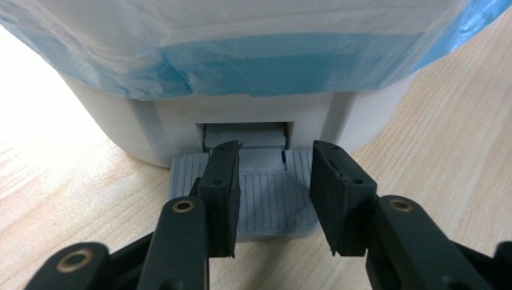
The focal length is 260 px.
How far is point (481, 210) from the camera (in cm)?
12.2
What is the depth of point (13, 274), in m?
0.10
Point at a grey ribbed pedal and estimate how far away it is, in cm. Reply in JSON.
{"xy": [278, 214], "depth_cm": 9.4}
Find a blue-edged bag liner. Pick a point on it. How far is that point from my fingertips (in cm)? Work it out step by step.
Where the fingertips would meet: pixel (278, 162), depth: about 11.4 cm
Blue-edged bag liner: pixel (146, 50), depth: about 5.8 cm
Forward = object depth - fingertip depth = 5.8 - 11.4 = -5.6 cm
Right of the fingertips: about -3.4 cm
Down from the fingertips: about -2.9 cm
Total distance = sqrt(forward^2 + right^2 + down^2) = sqrt((-5.6)^2 + (-3.4)^2 + (-2.9)^2) = 7.2 cm
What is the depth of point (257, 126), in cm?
10.5
